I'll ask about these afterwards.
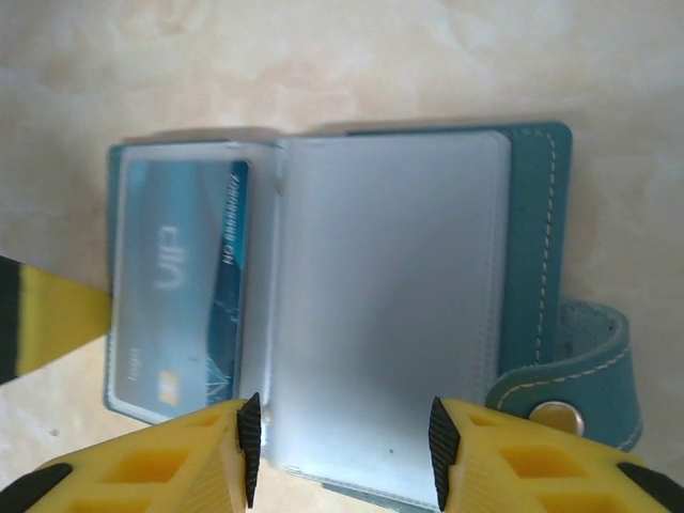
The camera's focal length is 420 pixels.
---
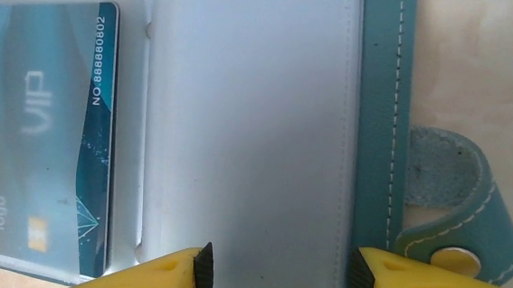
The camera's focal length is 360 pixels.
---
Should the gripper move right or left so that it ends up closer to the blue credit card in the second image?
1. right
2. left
2.

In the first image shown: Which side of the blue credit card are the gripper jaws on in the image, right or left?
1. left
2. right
2.

